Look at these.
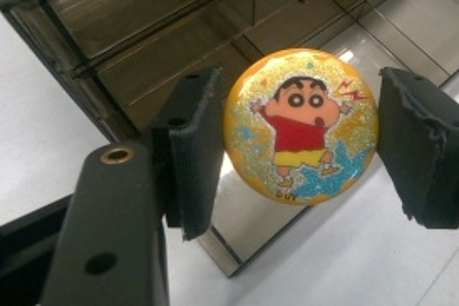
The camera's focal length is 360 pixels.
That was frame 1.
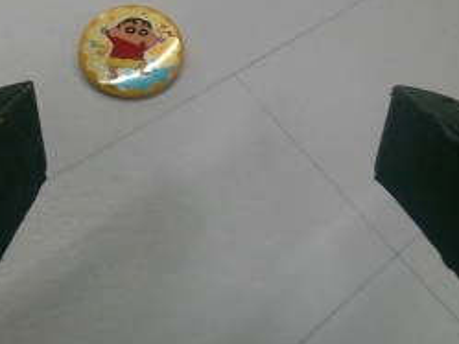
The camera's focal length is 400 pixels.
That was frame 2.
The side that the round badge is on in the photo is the left.
